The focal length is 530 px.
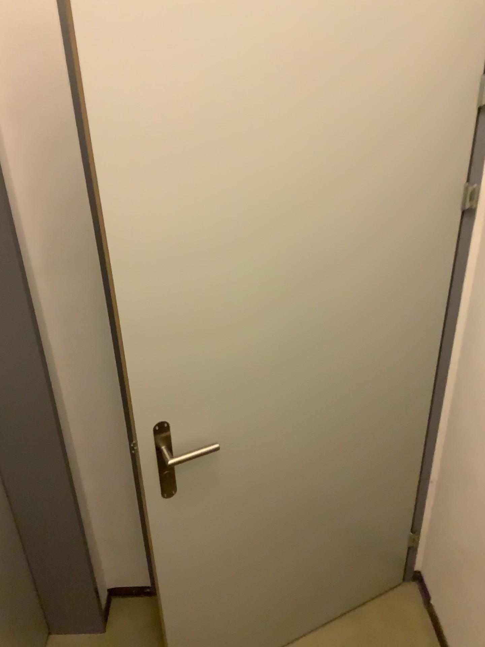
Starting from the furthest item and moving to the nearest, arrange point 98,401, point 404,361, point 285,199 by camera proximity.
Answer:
point 98,401 → point 404,361 → point 285,199

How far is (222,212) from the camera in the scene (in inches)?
42.8

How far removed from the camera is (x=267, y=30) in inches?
38.7

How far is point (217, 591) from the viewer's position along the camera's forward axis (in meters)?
1.57

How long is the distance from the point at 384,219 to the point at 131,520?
132 cm

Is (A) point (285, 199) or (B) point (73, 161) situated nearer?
(A) point (285, 199)

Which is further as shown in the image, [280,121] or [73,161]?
[73,161]

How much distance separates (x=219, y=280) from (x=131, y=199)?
264 mm

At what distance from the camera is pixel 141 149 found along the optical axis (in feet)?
3.16

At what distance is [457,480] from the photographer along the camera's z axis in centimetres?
165

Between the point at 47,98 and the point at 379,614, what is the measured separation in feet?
6.48

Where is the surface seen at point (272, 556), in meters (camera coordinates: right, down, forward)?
(0.10, 0.73, 1.62)

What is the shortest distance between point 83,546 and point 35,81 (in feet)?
4.48

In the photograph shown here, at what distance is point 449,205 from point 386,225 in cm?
21

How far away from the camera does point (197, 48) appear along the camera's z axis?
36.9 inches

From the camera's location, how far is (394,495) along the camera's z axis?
70.5 inches

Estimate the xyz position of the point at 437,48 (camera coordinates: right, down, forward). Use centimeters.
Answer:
(43, -59, 117)

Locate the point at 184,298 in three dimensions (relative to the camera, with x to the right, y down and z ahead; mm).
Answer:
(-120, -38, 1127)

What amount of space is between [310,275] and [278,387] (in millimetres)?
296

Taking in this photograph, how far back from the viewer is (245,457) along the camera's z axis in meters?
1.40

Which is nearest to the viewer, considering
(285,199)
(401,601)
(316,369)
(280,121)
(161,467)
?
(280,121)

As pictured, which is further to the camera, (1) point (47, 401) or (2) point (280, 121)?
(1) point (47, 401)

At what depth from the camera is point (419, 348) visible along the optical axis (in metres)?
1.55
